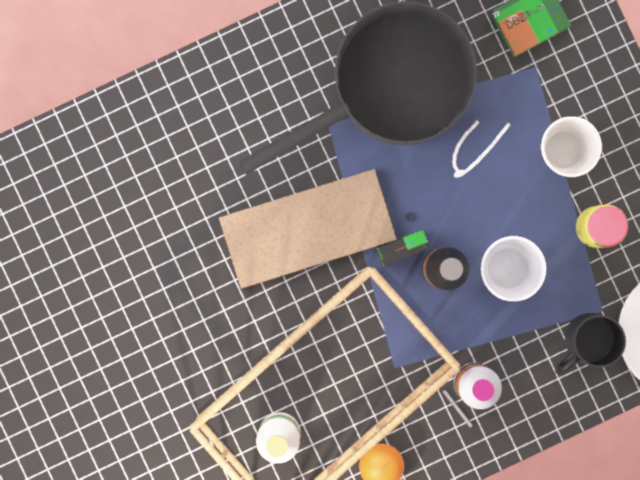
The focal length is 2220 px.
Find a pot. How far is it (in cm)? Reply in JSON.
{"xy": [393, 79], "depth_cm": 322.4}
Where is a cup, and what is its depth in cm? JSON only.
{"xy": [571, 146], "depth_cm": 322.3}
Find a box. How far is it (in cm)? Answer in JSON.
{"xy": [307, 228], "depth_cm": 319.2}
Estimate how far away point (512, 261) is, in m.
3.22
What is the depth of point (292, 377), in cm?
322.6
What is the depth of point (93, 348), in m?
3.23
